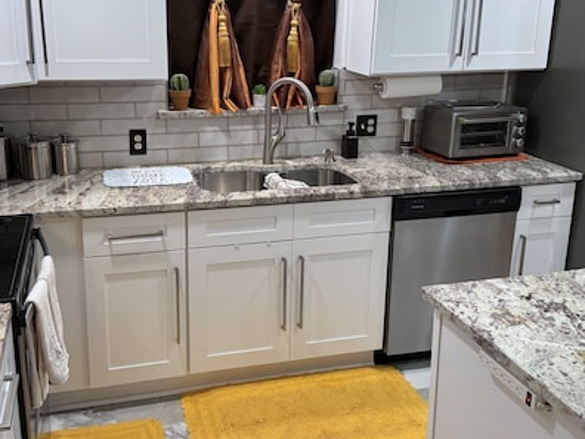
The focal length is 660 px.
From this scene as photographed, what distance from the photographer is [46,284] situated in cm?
182

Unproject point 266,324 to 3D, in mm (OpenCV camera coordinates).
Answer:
(-113, 447, 2822)

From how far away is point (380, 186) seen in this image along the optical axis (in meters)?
2.79

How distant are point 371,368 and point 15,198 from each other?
174 cm

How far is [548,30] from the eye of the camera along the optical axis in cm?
311

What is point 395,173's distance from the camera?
3003 mm

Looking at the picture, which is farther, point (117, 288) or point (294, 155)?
point (294, 155)

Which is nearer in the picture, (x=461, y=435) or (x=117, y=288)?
(x=461, y=435)

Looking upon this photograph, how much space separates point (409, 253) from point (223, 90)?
113cm

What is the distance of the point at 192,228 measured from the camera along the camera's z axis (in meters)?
2.57

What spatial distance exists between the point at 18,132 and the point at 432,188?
5.96 feet

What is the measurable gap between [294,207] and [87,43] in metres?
1.05

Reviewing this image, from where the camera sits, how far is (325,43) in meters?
3.21

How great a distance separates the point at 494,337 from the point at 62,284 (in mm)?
1642

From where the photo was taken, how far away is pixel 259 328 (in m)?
2.82

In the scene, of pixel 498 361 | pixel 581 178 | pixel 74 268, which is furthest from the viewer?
pixel 581 178

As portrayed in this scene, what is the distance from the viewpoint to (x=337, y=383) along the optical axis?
9.67 feet

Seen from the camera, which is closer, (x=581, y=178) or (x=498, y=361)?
(x=498, y=361)

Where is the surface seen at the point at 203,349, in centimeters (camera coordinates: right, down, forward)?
(-38, 54, 275)

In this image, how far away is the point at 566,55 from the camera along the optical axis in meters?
3.08

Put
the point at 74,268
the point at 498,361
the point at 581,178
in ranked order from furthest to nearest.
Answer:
1. the point at 581,178
2. the point at 74,268
3. the point at 498,361

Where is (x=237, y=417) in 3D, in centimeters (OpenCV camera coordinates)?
(-23, 80, 269)

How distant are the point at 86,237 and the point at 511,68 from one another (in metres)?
2.09
